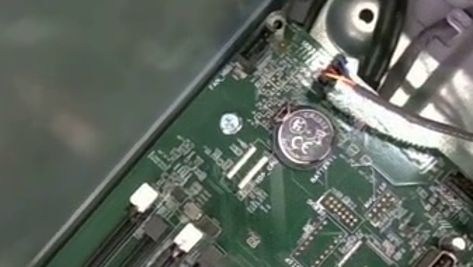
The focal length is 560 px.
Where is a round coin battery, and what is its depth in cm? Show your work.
Location: (301, 132)
Edges: (304, 107), (304, 169)
Span in pixels = 169 - 107 = 62 px
True span ≈ 2.2 cm
Distance = focal length · true span / span in pixels = 560 · 2.2 / 62 = 19.9 cm
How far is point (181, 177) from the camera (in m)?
0.206
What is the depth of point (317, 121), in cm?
19.9
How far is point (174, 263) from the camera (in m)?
0.202
